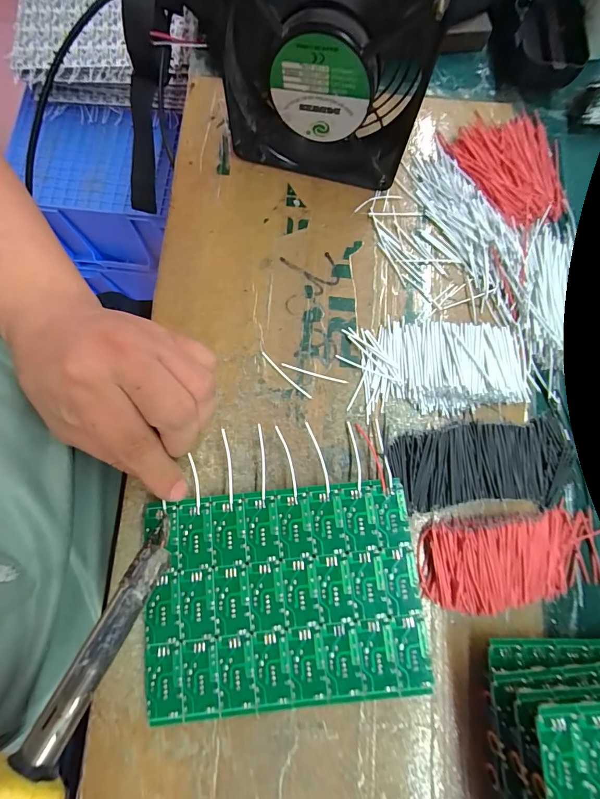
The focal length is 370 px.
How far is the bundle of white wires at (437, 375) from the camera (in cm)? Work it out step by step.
Opposite edges: (361, 374), (527, 367)
True span ≈ 11.0 cm
Span in pixels = √((527 - 361)² + (374 - 367)²) = 166 px
Depth = focal length × true span / span in pixels = 370 × 11.0 / 166 = 24.5 cm
